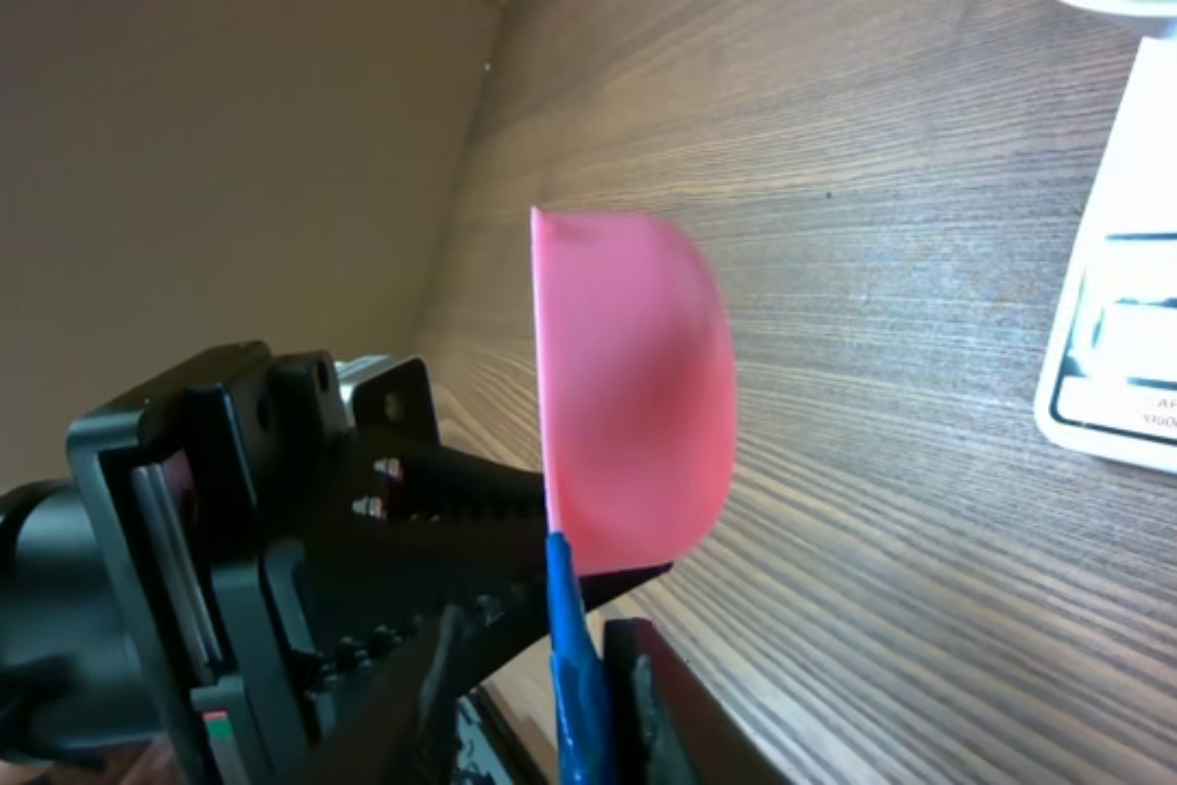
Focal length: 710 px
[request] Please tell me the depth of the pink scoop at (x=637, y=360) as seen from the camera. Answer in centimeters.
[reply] 12.0 cm.
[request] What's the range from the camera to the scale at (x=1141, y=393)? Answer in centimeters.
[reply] It's 19.0 cm away.
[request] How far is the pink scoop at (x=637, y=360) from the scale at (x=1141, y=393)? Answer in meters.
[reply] approx 0.163 m
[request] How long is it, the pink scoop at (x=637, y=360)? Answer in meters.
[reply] Around 0.065 m long.
